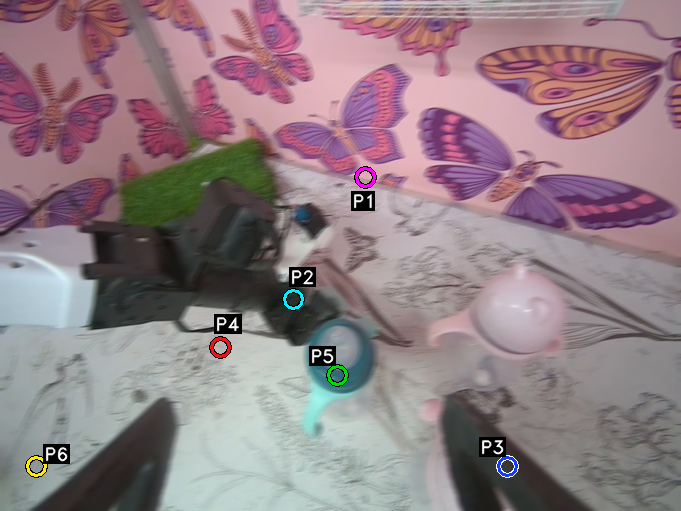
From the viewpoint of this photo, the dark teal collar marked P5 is 0.27 m away.
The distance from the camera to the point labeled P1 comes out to 0.66 m.
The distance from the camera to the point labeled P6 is 0.34 m.
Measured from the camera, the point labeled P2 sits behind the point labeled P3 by 0.26 m.
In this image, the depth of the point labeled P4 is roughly 0.43 m.
